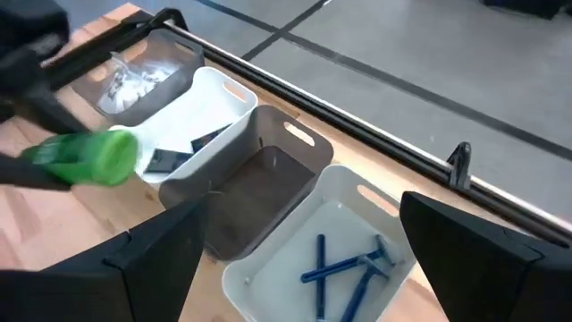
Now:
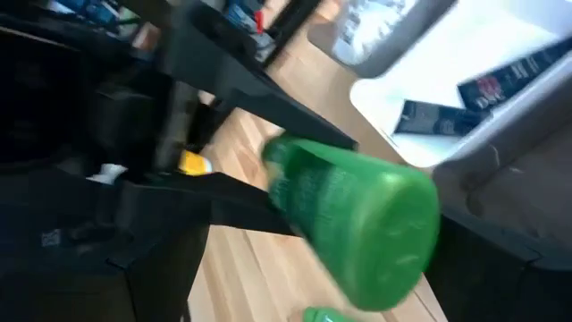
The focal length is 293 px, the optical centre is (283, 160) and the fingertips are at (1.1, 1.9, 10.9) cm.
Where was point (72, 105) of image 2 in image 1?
out of view
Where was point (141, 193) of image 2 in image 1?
out of view
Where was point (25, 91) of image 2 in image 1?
out of view
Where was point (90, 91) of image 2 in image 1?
out of view
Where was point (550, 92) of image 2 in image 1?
[230, 141]
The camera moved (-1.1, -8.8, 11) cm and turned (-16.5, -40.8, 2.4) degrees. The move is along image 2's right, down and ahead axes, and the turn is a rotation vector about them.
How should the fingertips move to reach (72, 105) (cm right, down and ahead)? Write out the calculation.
Same point in image 1: out of view, so can't triangulate
Depth ≈ 11.5 cm
Right of the camera = (x − centre x) × depth ÷ focal length = (72 − 283) × 11.5 ÷ 293 = -8.3 cm
Down from the camera = (y − centre y) × depth ÷ focal length = (105 − 160) × 11.5 ÷ 293 = -2.2 cm
Offset = (right, down, depth) − fingertips = (-8.3, -2.2, 11.5) − (1.1, 1.9, 10.9) = (-9.4, -4.1, 0.6) cm
Between the fingers? no
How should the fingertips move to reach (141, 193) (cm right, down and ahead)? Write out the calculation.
Same point in image 1: out of view, so can't triangulate
Depth ≈ 11.7 cm
Right of the camera = (x − centre x) × depth ÷ focal length = (141 − 283) × 11.7 ÷ 293 = -5.7 cm
Down from the camera = (y − centre y) × depth ÷ focal length = (193 − 160) × 11.7 ÷ 293 = 1.3 cm
Offset = (right, down, depth) − fingertips = (-5.7, 1.3, 11.7) − (1.1, 1.9, 10.9) = (-6.8, -0.6, 0.8) cm
Between the fingers? no
